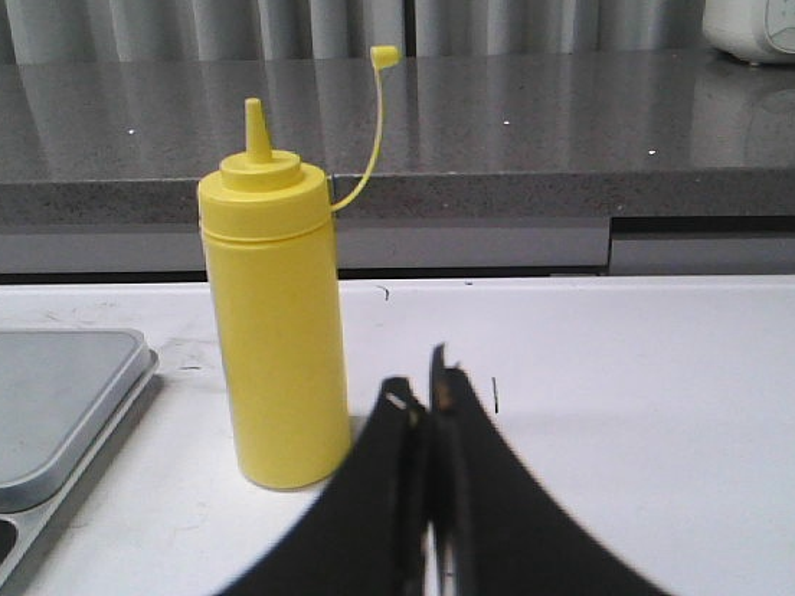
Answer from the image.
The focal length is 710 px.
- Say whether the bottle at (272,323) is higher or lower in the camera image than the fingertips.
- The bottle at (272,323) is higher in the camera image.
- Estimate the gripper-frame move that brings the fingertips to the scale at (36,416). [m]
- It's 0.207 m left, 0.156 m down and 0.226 m forward in the gripper's frame.
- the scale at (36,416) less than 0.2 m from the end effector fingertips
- no
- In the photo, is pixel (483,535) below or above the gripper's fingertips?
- In the photo, pixel (483,535) is below the gripper's fingertips.
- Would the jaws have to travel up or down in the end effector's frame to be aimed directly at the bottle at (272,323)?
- The gripper should go down.
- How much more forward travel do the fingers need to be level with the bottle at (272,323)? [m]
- 0.200 m forward.
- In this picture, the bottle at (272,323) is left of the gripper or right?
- Left, that's it.
